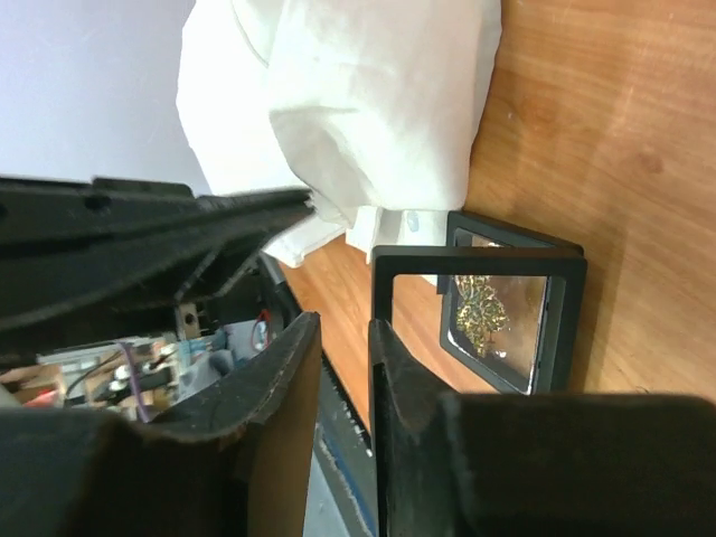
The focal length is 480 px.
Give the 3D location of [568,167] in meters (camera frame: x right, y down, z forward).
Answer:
(0.074, -0.036, 0.167)

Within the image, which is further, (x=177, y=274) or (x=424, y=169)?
(x=177, y=274)

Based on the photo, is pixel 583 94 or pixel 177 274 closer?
pixel 583 94

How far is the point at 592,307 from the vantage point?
0.542 ft

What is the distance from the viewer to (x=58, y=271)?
0.17 meters

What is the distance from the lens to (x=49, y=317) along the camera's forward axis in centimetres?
18.2

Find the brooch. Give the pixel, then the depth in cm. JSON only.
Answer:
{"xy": [480, 308], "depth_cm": 19.8}

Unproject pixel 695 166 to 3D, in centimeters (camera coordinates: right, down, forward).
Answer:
(9.2, -2.8, 12.8)

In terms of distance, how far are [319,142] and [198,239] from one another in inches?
2.44

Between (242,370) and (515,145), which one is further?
(515,145)

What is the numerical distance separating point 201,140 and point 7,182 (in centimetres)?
35.2

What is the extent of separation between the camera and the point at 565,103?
0.17 meters

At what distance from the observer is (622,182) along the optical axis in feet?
0.49

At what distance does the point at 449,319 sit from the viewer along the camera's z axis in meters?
0.22

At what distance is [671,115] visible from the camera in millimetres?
132

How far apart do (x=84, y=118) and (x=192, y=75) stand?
302 millimetres

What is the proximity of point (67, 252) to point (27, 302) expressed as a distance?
2.2cm

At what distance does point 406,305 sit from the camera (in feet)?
0.93
